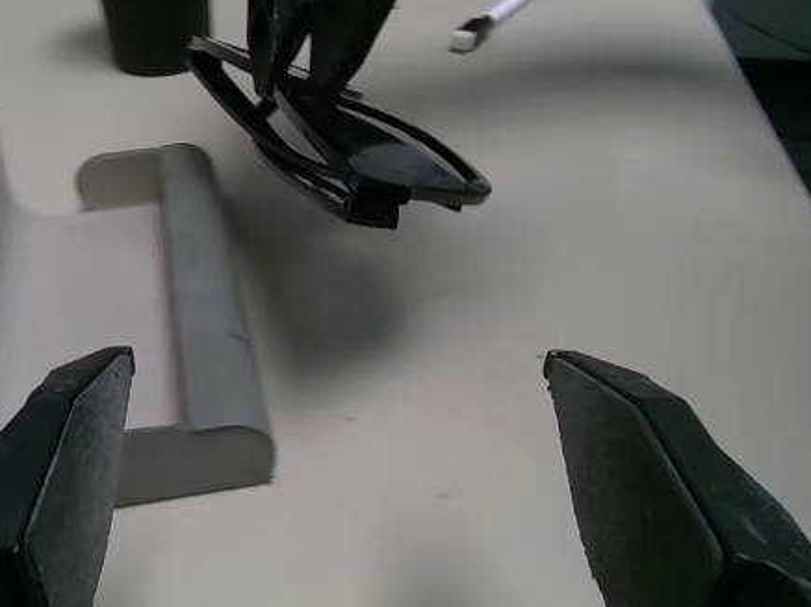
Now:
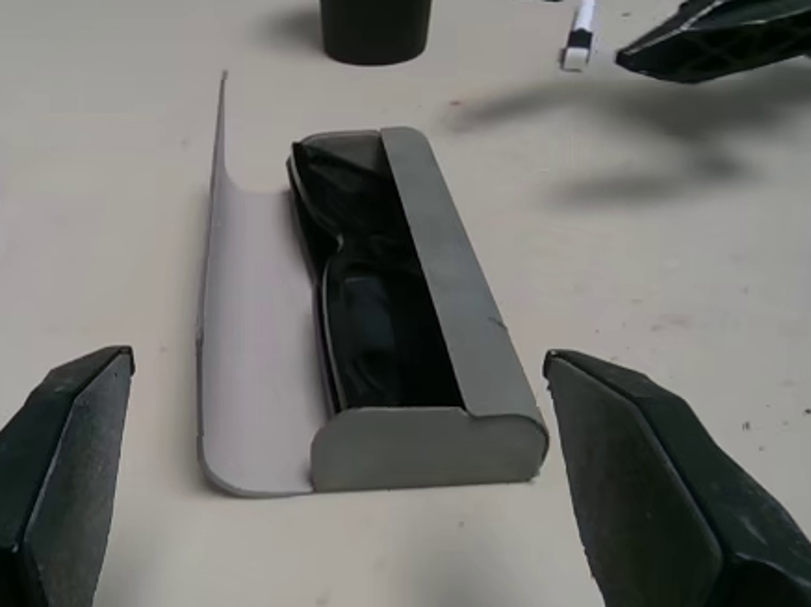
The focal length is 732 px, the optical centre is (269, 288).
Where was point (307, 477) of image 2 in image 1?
hidden
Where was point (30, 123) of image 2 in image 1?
out of view
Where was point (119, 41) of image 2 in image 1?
out of view
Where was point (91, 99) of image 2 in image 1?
out of view
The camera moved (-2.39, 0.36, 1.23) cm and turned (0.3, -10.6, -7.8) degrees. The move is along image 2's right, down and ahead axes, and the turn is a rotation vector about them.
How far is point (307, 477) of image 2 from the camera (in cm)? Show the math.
Match in image 1: hidden, so can't triangulate
Depth by eye ≈ 18.4 cm
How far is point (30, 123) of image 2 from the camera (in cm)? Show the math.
Match in image 1: out of view, so can't triangulate
Depth by eye ≈ 37.4 cm
